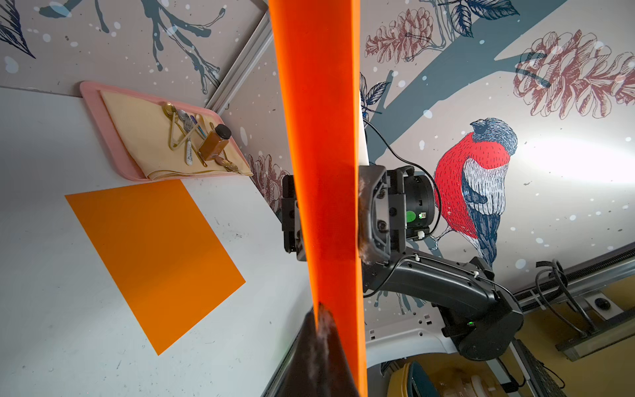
hand lateral shift for the orange paper at column 170, row 266 - left by 28.2 cm
the orange paper at column 170, row 266 distance to camera - 43.3 cm
